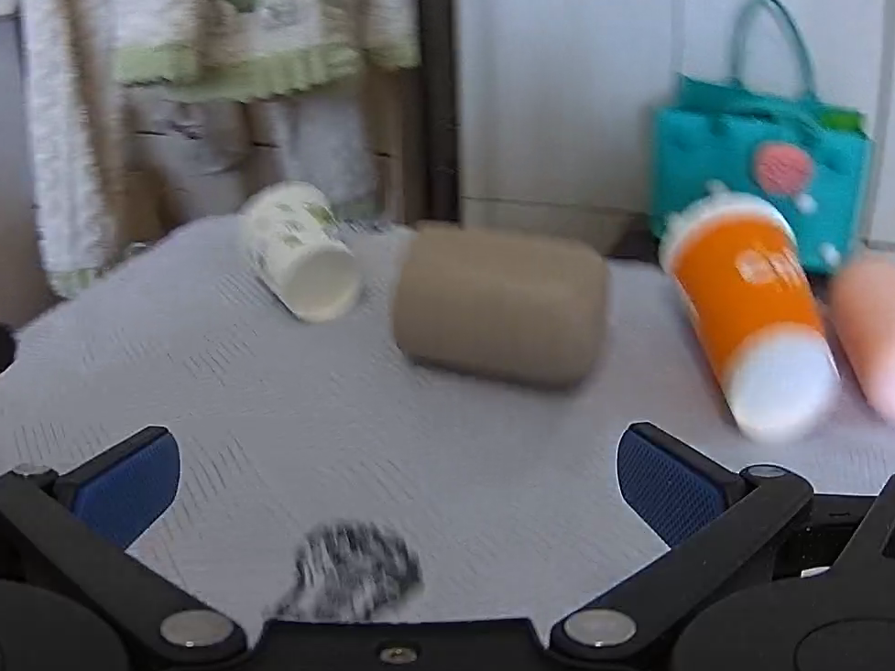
Query: is the brown cup near (502,306) thinner than 100 mm across
Yes or no?
Result: Yes.
Query: How long is the brown cup near (502,306), as best you can tell?
Result: 108 mm.
Query: At what distance from the camera does the table near (479,464) appear?
Result: 300 mm.
Query: what is distance of the pink cup near (891,340) to the camera
Result: 284 mm.
Query: How far is the brown cup near (502,306) away from the pink cup near (891,340)?
Result: 210 mm.
